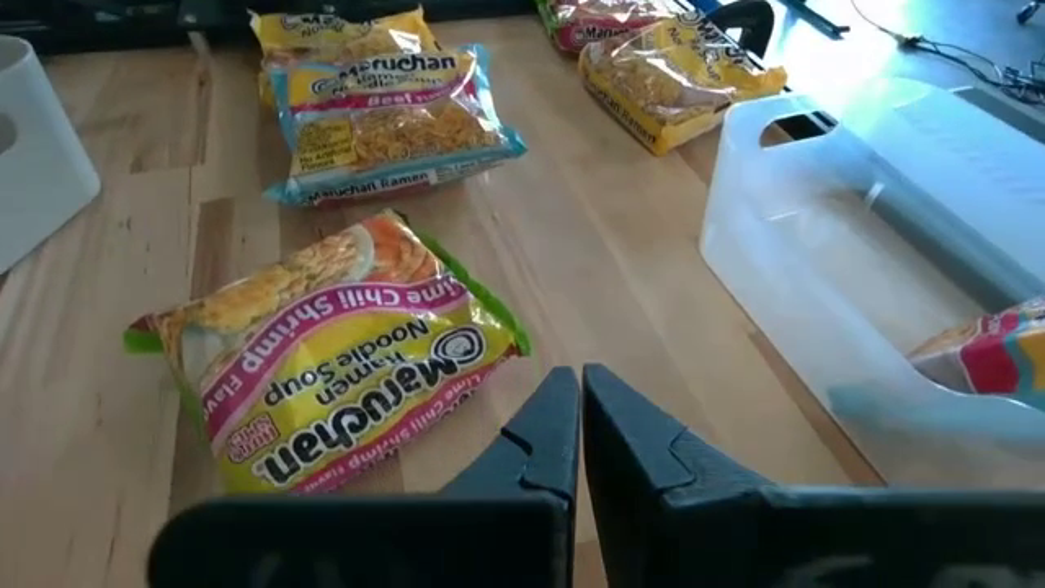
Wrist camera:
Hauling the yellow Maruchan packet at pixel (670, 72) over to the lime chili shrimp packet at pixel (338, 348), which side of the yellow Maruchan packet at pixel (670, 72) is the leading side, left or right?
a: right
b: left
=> b
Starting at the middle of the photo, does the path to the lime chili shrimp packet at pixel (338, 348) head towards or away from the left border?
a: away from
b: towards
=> b
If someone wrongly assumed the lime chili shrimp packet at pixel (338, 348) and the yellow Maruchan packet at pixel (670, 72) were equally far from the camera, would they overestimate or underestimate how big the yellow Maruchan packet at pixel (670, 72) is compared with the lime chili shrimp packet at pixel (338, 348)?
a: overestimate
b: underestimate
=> b
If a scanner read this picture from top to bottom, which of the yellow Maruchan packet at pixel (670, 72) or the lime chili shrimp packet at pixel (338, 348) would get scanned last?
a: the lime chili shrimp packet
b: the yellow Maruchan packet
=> a
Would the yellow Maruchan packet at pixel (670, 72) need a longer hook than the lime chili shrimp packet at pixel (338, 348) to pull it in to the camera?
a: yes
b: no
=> a
